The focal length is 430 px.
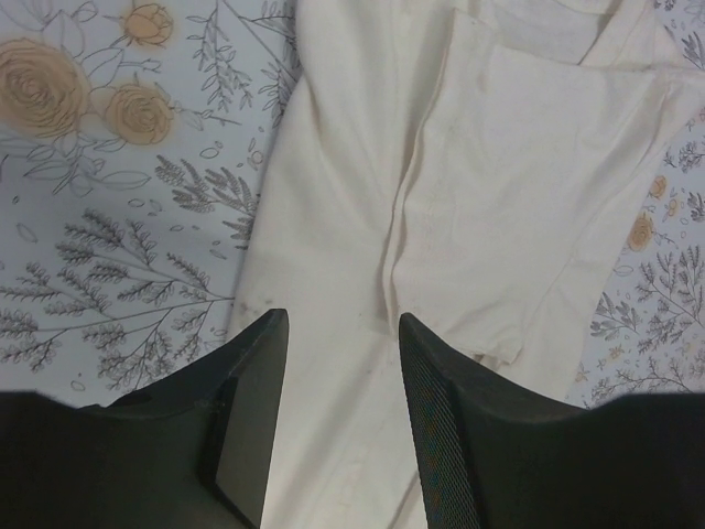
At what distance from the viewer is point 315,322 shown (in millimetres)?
249

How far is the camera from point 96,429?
0.042 m

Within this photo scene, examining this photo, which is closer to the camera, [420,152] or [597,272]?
[420,152]

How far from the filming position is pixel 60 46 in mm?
180

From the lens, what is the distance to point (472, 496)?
6.6 cm

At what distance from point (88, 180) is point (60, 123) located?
0.025 meters

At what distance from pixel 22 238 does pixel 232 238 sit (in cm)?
9.2

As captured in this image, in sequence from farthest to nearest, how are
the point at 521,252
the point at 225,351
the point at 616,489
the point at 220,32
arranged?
the point at 521,252 → the point at 220,32 → the point at 225,351 → the point at 616,489

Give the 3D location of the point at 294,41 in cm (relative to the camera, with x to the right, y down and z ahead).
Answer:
(-2.5, -11.4, 21.5)

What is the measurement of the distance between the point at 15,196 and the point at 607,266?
37.6cm

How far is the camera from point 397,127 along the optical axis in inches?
9.59

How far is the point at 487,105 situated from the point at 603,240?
14.6 centimetres

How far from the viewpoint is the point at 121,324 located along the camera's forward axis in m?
0.211

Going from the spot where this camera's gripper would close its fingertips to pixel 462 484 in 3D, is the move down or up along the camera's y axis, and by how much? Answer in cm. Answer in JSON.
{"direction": "down", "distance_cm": 1.6}

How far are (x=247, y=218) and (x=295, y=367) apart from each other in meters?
0.090

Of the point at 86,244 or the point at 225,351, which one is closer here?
the point at 225,351

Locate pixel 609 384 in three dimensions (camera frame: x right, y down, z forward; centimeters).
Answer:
(22.5, 9.8, 36.1)

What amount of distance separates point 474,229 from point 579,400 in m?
0.187

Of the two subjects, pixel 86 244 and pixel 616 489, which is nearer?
pixel 616 489

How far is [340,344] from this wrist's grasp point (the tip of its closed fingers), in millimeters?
111

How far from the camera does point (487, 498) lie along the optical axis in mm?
62

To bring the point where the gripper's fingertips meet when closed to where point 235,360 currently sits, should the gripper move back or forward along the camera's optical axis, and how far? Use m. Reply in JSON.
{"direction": "back", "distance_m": 0.054}

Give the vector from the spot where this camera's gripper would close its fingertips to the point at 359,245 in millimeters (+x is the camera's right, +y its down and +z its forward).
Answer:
(10, -31, 100)

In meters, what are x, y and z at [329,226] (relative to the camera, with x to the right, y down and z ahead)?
(-0.008, -0.023, 0.240)

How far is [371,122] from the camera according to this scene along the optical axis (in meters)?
0.238

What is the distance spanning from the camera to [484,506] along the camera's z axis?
0.064 metres

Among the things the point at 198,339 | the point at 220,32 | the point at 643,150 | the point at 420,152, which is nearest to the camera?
the point at 220,32
